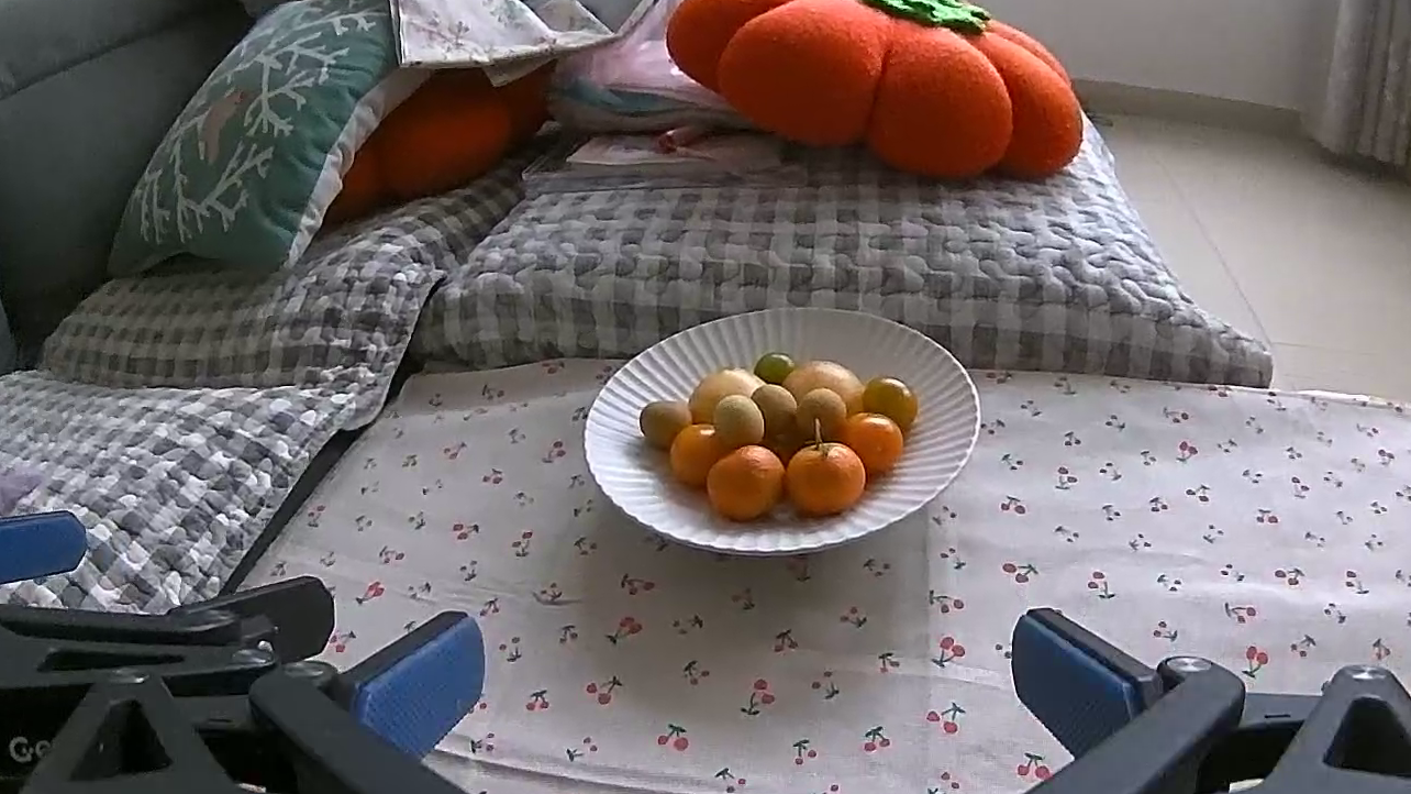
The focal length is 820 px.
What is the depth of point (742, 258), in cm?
54.5
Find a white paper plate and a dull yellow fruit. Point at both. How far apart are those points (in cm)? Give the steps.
White paper plate: at (634, 476), depth ≈ 42.0 cm
Dull yellow fruit: at (726, 382), depth ≈ 45.1 cm
Difference across the image ≈ 6.9 cm
Depth difference = 45.1 - 42.0 = 3.1 cm
Straight-line distance = sqrt(difference across the image^2 + depth difference^2) = sqrt(6.9^2 + 3.1^2) = 7.6 cm
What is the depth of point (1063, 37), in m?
2.072
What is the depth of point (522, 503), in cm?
46.1
